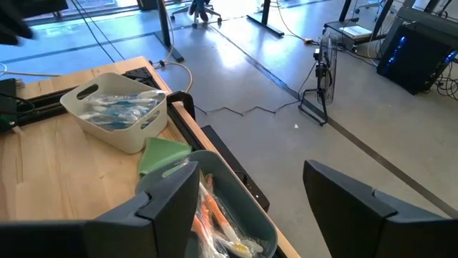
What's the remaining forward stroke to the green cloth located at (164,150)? 34.4 cm or so.
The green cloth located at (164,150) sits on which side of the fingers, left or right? My answer: left.
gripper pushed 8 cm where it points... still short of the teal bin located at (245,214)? Yes
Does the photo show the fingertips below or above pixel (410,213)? The fingertips appear above pixel (410,213) in the photo.
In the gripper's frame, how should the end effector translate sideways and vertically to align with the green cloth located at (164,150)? Go 15.4 cm left and 15.6 cm down.
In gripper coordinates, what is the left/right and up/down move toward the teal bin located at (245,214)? Go 0.9 cm right and 19.7 cm down.
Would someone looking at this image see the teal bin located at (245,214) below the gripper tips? Yes.
